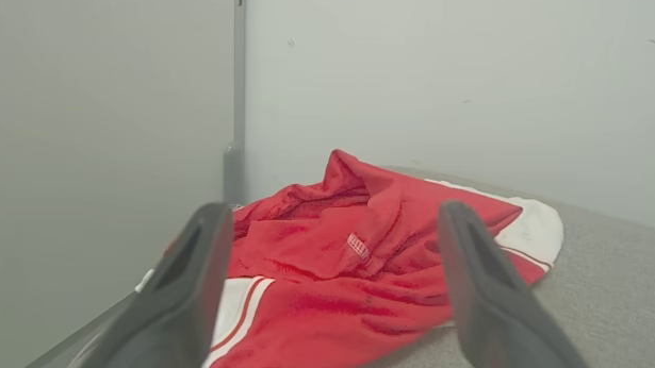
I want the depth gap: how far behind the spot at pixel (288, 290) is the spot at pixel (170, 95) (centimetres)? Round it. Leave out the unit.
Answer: 47
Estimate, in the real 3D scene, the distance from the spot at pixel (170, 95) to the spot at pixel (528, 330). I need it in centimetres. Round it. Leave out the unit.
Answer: 78
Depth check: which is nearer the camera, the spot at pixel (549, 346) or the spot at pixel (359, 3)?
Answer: spot at pixel (549, 346)
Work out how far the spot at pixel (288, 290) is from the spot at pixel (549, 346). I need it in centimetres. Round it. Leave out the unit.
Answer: 26
